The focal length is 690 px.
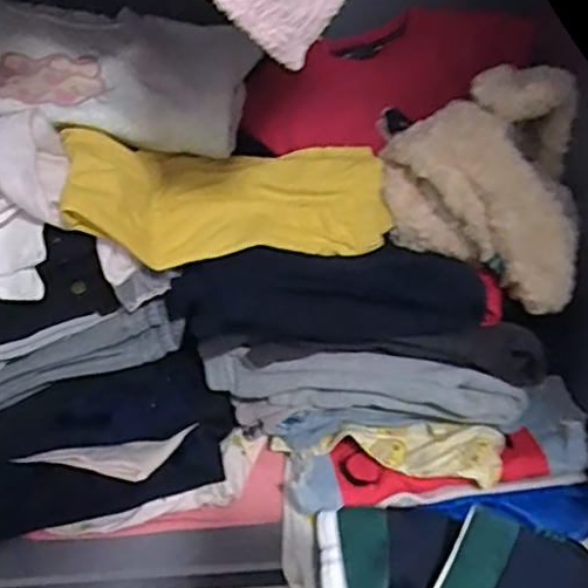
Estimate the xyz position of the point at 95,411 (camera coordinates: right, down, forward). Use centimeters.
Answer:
(-21.5, 12.8, 74.6)

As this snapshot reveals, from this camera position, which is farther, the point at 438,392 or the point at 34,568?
the point at 34,568

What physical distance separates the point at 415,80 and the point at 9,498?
0.71m

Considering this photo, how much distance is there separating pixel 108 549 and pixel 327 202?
455 mm

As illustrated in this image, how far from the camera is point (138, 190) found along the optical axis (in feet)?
2.27

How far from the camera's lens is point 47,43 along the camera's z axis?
0.74 metres

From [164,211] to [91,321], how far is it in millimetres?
153

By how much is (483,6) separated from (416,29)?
0.09 metres

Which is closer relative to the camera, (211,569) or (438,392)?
(438,392)

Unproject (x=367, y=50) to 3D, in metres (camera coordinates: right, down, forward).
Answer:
(0.094, -0.311, 0.886)

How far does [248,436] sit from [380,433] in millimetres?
159

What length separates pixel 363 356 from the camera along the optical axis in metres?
0.72

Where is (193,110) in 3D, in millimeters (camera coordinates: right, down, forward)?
(-105, -192, 723)

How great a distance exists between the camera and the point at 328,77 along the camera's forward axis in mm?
874

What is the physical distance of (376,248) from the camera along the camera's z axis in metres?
0.70

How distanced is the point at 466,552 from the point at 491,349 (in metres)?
0.43

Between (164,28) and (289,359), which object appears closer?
(289,359)

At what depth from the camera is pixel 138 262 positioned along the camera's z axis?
2.250ft

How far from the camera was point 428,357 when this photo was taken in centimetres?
70.7

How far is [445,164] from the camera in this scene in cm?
69.6

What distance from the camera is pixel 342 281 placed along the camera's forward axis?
2.130 feet
